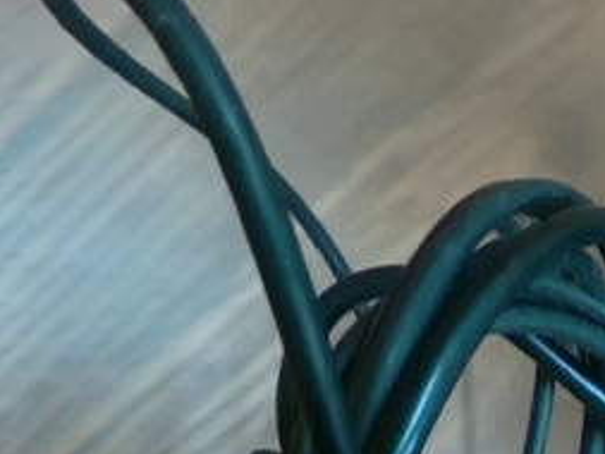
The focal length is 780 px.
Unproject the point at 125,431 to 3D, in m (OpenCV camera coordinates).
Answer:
(-0.067, 0.078, 0.299)

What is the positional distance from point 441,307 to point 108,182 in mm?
246

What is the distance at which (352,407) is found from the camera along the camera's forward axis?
84 mm

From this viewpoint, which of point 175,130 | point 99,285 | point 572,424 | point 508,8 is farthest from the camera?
point 508,8

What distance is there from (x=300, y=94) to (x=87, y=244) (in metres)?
0.114

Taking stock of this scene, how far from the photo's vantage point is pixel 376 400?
0.084 metres

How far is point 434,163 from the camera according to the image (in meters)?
0.361

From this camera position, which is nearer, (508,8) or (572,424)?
(572,424)

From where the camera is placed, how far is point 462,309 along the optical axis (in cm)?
9.1

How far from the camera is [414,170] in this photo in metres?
0.357

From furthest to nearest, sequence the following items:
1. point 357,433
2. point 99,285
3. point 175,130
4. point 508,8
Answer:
point 508,8 > point 175,130 > point 99,285 > point 357,433

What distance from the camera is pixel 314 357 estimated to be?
0.078 m

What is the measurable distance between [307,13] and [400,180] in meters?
0.089

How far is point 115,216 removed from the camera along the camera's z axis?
0.315 m

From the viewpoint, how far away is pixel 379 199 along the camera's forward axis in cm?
34.9

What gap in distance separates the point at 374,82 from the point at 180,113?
9.4cm

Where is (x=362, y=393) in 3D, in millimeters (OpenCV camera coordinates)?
(7, 18, 85)

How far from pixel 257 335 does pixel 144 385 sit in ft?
0.159

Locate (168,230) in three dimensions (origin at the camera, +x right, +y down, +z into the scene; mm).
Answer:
(-54, 1, 319)

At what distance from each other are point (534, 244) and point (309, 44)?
273 mm

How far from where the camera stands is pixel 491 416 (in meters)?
0.342

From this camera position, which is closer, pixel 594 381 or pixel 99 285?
pixel 594 381

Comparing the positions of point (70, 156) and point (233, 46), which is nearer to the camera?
point (70, 156)
